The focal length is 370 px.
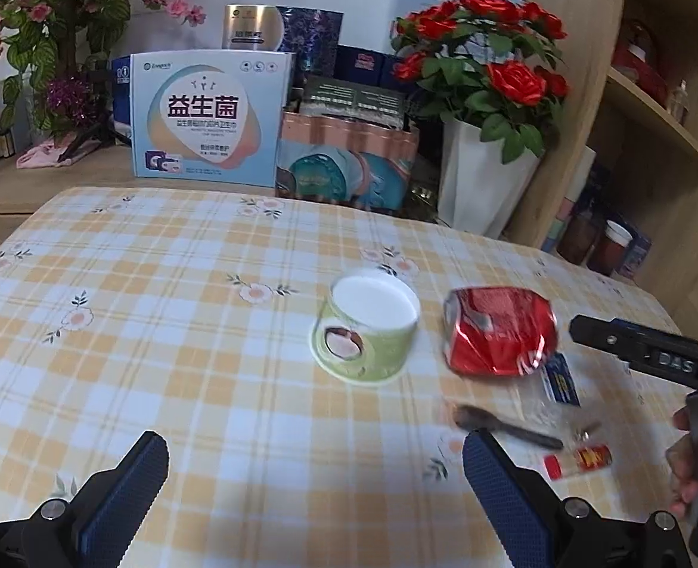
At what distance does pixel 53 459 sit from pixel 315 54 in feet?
2.255

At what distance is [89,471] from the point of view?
0.161 m

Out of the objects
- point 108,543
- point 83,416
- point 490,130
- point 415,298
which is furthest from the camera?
point 490,130

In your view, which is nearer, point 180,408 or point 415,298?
point 180,408

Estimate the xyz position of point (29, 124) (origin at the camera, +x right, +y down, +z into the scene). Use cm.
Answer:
(-83.3, -47.4, 63.6)

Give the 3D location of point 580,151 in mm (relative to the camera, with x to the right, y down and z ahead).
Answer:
(366, -217, 468)

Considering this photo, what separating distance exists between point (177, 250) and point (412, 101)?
443 mm

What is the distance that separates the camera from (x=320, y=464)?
211mm

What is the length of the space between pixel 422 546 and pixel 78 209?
54.7 cm

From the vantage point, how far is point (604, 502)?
8.47 inches

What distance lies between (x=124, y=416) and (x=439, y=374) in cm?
24.8

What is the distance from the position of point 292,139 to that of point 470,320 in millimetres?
358

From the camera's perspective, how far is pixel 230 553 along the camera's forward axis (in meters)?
0.151

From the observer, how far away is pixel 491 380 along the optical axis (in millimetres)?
304

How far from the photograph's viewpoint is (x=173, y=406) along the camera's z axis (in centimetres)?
21.8

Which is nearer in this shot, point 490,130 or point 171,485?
point 171,485

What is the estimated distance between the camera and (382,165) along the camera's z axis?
511 mm

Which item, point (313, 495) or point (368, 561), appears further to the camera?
point (313, 495)

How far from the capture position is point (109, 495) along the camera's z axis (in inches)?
2.42

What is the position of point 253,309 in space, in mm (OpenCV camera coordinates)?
(-83, 22, 312)

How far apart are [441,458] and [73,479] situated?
248 mm

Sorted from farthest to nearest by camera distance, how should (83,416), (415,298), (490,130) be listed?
1. (490,130)
2. (415,298)
3. (83,416)

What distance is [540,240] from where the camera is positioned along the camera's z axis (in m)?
0.567
